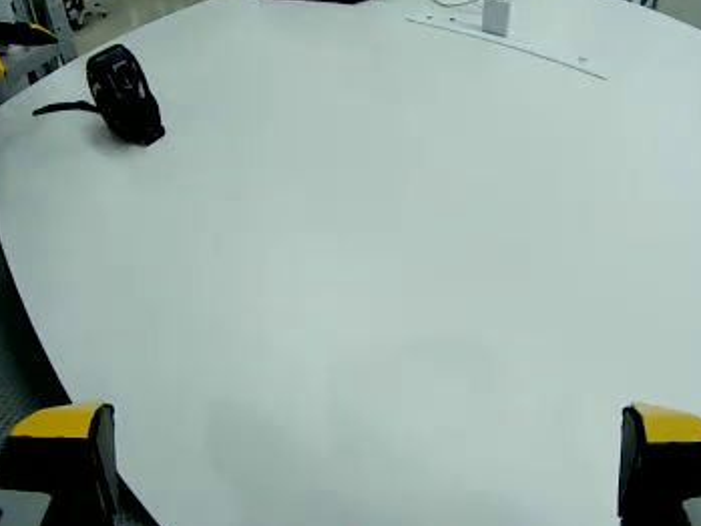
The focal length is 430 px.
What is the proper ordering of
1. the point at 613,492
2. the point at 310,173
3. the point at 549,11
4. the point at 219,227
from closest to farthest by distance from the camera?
the point at 613,492
the point at 219,227
the point at 310,173
the point at 549,11

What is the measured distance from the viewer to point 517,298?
23.4cm

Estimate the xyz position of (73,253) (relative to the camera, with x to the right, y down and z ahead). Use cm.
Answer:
(-20.7, -0.1, 27.2)

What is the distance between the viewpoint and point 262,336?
22.7 centimetres

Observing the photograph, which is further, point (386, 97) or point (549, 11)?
point (549, 11)

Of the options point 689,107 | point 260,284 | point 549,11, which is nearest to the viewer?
point 260,284

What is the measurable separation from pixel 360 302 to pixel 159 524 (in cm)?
16.2

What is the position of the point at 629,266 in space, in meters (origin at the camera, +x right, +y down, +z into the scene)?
(0.186, 0.007, 0.242)

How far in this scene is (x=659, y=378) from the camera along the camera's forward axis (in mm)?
189

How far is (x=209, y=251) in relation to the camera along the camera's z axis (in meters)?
0.269

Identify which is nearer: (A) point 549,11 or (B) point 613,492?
(B) point 613,492

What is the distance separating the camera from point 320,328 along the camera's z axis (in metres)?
0.230

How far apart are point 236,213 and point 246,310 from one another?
0.084 meters

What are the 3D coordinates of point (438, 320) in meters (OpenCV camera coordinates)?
(0.048, 0.032, 0.229)

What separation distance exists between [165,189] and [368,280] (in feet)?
0.599

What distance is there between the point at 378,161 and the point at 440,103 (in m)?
0.112

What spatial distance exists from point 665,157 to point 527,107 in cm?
15.0

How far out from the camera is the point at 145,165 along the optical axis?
0.337 m

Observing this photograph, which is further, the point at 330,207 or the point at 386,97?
the point at 386,97

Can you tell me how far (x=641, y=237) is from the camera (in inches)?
10.08

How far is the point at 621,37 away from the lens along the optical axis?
0.530 m

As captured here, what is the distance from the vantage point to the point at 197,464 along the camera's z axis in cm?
18.0

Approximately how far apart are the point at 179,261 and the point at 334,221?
0.106m
